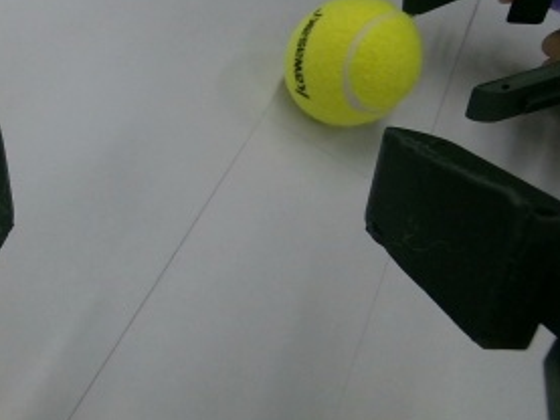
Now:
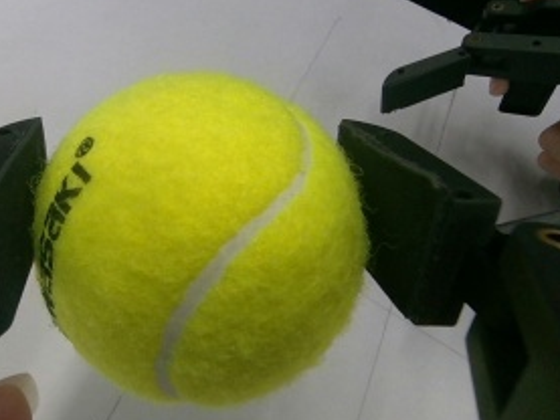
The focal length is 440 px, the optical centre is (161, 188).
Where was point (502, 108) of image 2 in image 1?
[510, 18]
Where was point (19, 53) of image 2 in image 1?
out of view
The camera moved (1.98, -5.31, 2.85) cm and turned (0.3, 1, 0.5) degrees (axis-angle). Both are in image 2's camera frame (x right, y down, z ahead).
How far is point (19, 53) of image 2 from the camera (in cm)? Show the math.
In image 1: out of view, so can't triangulate
Depth: about 24.5 cm
